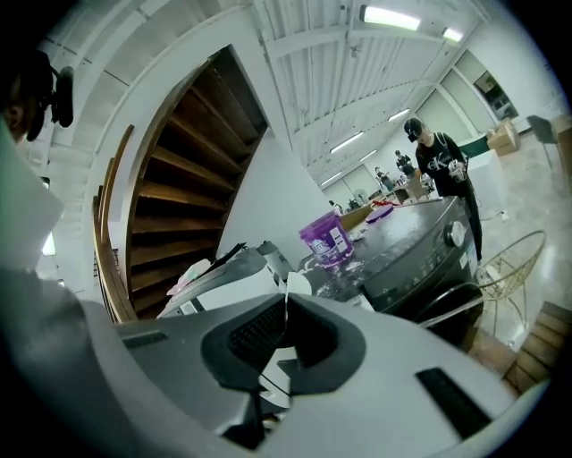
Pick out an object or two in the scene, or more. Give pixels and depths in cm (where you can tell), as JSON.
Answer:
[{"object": "tub", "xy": [326, 237], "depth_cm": 43.1}, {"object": "drawer", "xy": [298, 283]}]

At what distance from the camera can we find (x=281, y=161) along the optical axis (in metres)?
1.729

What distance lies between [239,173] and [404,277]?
1.911 m

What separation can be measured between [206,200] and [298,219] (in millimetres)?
1129

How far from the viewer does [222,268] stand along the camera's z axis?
53.1cm

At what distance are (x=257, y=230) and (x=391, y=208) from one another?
1505mm

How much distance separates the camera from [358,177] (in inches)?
162.96

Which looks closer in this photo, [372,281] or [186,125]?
[372,281]

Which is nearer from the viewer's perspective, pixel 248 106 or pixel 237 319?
pixel 237 319

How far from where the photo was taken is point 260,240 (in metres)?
1.765

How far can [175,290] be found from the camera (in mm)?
584

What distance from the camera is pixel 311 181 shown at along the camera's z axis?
1.712 meters

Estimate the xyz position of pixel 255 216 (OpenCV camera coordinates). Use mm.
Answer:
(-407, -148, 1760)

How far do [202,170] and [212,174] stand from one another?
0.517ft

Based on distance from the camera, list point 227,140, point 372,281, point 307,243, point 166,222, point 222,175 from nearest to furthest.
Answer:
point 372,281
point 307,243
point 166,222
point 227,140
point 222,175

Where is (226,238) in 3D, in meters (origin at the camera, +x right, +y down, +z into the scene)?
(-0.832, 0.158, 1.802)

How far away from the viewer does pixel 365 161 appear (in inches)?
156.52

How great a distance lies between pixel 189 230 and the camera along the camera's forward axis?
1.231 m
